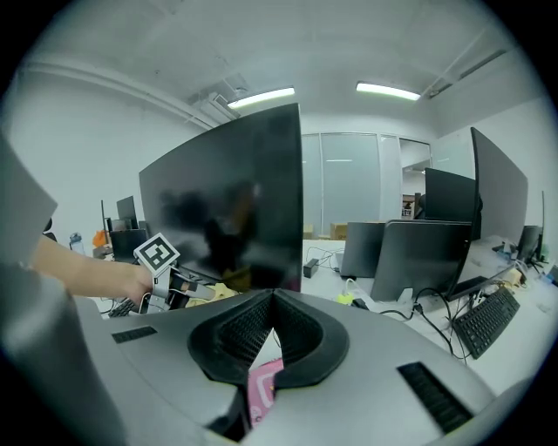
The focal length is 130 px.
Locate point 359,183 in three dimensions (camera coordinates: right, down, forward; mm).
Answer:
(1599, -780, 2270)

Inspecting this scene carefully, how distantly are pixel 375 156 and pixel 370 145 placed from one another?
0.226 m

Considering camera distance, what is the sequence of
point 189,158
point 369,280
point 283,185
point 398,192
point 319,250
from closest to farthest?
1. point 283,185
2. point 189,158
3. point 369,280
4. point 319,250
5. point 398,192

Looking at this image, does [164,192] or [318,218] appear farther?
[318,218]

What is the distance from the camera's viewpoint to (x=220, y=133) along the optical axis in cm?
21.1

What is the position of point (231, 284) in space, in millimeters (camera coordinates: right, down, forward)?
(-112, 149, 295)

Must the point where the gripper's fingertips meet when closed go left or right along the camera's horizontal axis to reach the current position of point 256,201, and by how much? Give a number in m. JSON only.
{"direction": "left", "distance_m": 0.028}

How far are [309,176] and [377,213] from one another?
1562mm

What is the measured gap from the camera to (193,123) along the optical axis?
224.3 centimetres

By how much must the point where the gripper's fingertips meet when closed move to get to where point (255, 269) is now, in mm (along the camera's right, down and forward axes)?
(-37, 41, 151)

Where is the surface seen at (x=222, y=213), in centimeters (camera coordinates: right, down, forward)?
(-10.9, -1.9, 25.2)

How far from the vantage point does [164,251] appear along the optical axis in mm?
208

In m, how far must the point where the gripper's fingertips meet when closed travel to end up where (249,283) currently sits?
0.193

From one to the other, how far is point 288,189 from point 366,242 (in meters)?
0.382

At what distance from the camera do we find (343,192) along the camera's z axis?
2.390 meters

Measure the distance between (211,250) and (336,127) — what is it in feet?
9.902

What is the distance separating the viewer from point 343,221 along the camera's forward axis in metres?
2.489

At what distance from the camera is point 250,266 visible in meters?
0.260

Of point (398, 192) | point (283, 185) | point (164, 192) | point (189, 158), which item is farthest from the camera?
point (398, 192)

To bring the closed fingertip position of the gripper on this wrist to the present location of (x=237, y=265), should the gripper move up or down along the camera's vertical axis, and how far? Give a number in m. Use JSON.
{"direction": "down", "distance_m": 0.038}

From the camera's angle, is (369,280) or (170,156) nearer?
(170,156)

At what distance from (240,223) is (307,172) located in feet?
8.397

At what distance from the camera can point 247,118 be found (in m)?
0.188

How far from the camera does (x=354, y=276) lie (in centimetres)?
45.8

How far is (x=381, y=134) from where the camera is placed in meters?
1.937

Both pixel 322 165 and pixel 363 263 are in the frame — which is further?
pixel 322 165

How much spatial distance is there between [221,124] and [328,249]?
11.870 ft
